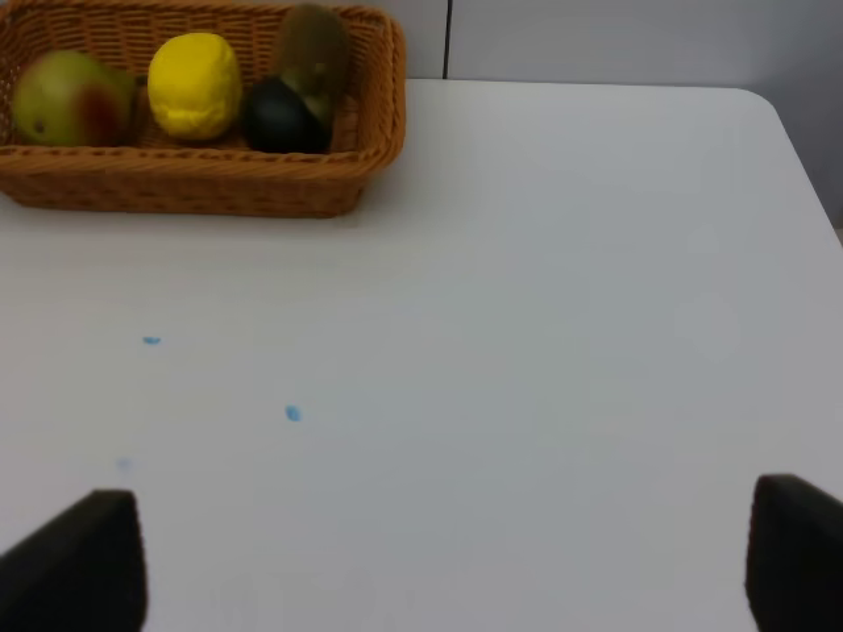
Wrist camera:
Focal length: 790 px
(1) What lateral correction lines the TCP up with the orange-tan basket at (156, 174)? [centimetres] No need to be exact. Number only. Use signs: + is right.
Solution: -16
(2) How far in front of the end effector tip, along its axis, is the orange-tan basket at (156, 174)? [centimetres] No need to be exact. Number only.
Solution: 38
